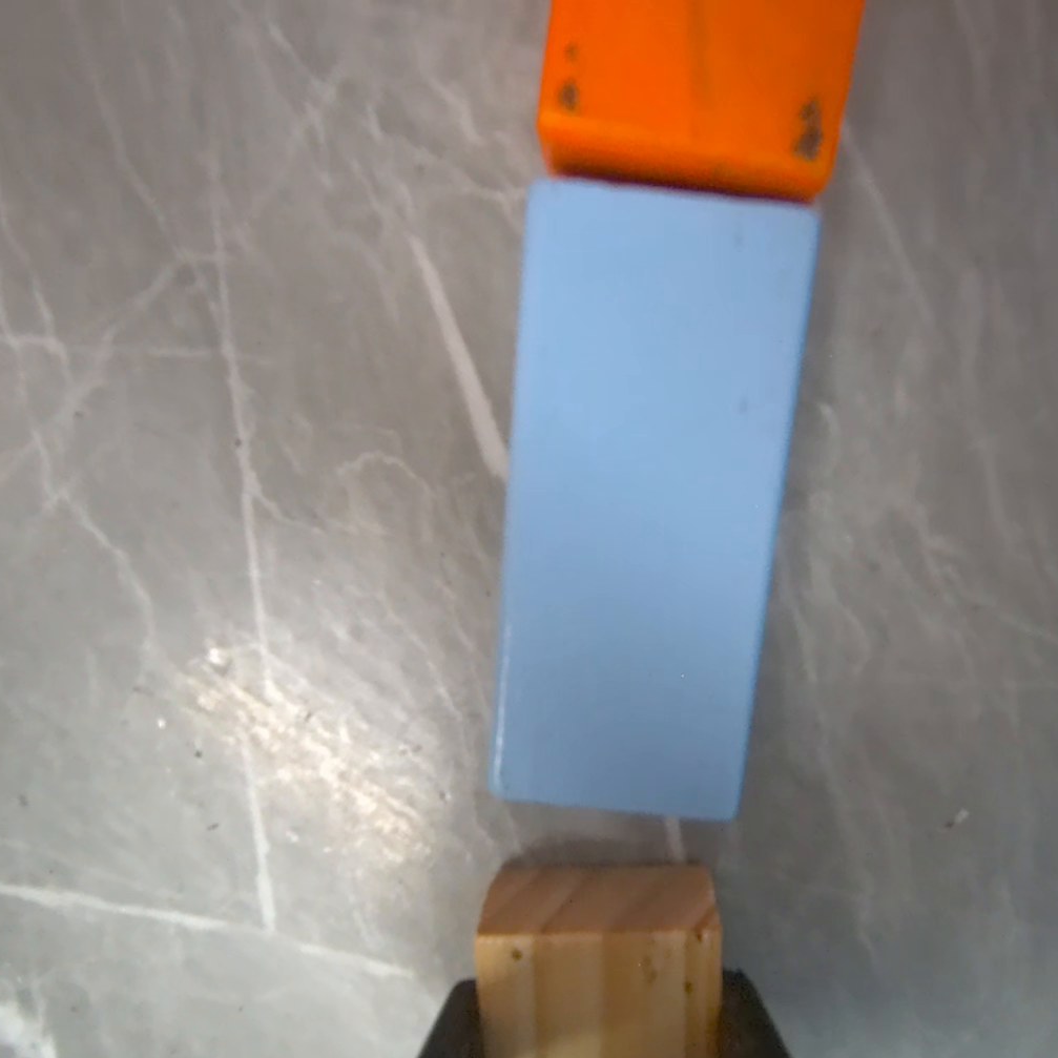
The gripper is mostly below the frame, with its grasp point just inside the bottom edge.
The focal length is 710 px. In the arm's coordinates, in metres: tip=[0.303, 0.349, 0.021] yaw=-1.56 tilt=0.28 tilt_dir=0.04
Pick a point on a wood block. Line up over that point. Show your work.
Wood block: at (597, 938)
Where the gripper would land: (613, 1018)
Offset right in the picture ≈ -0.002 m
Offset up in the picture ≈ 0.017 m
Picture right, in the arm's axes = (cos(yaw), sin(yaw)) = (cos(-1.56), sin(-1.56)) = (0.011, -1.000)
Picture up, in the arm's axes = (-sin(yaw), cos(yaw)) = (1.000, 0.011)
Move = offset right · picture right + offset up · picture up = -0.002 · (0.011, -1.000) + 0.017 · (1.000, 0.011) = (0.017, 0.002) m
Target = tip + move = (0.303, 0.349) + (0.017, 0.002) = (0.320, 0.351) m
Distance to move = √(0.017² + 0.002²) = 0.017 m
Lined up before moving (within 0.02 m)? 0.017 < 0.02, so yes
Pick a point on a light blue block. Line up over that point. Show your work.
Light blue block: at (648, 491)
Where the gripper would land: (613, 1018)
Offset right in the picture ≈ 0.003 m
Offset up in the picture ≈ 0.066 m
Picture right, in the arm's axes = (cos(yaw), sin(yaw)) = (cos(-1.56), sin(-1.56)) = (0.011, -1.000)
Picture up, in the arm's axes = (-sin(yaw), cos(yaw)) = (1.000, 0.011)
Move = offset right · picture right + offset up · picture up = 0.003 · (0.011, -1.000) + 0.066 · (1.000, 0.011) = (0.066, -0.002) m
Target = tip + move = (0.303, 0.349) + (0.066, -0.002) = (0.369, 0.347) m
Distance to move = √(0.066² + (-0.002)²) = 0.066 m
Lined up before moving (within 0.02 m)? 0.066 ≥ 0.02, so no
